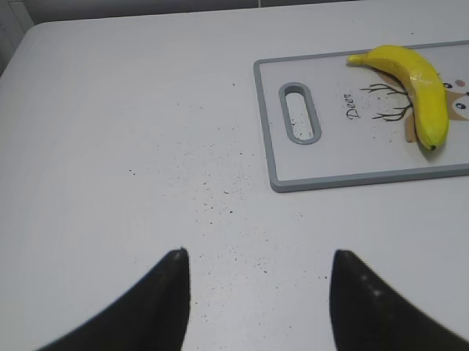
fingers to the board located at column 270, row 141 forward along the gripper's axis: 32.9cm
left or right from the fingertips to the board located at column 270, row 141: right
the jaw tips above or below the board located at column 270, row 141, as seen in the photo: below
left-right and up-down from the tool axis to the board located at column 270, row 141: 1.6cm right; 4.5cm down
